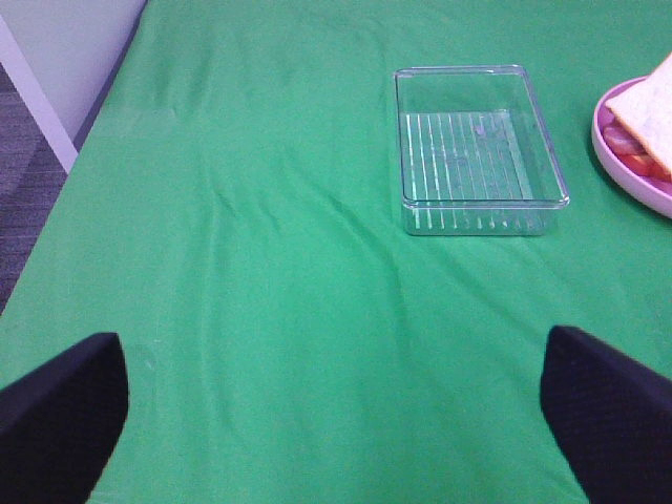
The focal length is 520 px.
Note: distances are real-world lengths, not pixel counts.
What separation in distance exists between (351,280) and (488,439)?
0.155m

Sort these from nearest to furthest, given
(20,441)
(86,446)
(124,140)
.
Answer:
1. (20,441)
2. (86,446)
3. (124,140)

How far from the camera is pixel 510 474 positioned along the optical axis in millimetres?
334

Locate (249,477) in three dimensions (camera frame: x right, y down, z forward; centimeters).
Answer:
(-5.5, 16.0, 33.7)

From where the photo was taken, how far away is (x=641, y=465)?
8.8 centimetres

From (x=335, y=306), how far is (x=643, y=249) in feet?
0.870

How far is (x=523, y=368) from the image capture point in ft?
1.242

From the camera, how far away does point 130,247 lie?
461 mm

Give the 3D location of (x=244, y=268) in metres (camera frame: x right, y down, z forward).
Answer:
(-0.077, 0.034, 0.442)

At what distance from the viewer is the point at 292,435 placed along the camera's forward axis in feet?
1.158

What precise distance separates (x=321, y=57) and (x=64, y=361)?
1.957ft

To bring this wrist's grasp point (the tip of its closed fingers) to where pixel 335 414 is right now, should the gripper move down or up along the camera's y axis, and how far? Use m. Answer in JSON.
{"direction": "down", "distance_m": 0.097}

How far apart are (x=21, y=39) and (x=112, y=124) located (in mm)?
113

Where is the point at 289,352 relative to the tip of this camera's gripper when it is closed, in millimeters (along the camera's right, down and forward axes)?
(-34, 62, 271)

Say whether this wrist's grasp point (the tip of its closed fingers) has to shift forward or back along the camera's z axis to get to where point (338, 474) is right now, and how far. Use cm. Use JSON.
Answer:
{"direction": "forward", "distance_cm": 21.6}

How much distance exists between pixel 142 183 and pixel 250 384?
24.5cm

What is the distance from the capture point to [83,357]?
102 mm

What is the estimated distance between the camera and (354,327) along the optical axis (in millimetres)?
403

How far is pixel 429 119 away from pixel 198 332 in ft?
1.078

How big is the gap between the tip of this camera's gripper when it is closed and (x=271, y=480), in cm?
25.4

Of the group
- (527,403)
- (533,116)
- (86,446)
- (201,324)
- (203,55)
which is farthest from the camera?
(203,55)

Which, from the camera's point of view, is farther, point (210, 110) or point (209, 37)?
point (209, 37)

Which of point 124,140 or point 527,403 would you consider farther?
point 124,140

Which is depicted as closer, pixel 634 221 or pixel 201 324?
pixel 201 324

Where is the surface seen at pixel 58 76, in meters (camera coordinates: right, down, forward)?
(-0.294, -0.163, 0.557)

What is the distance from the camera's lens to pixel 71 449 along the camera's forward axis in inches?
3.83

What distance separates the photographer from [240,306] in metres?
0.419
